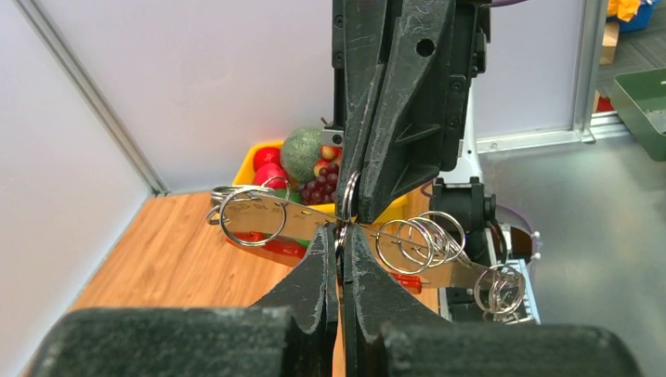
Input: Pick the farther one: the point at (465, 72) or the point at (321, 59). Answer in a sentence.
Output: The point at (321, 59) is further.
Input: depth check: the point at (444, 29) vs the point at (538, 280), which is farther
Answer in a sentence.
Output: The point at (538, 280) is the farther one.
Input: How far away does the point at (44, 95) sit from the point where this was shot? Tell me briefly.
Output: Somewhere near 32.1 inches.
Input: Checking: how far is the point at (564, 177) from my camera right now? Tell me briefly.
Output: Depth: 27.7 inches.
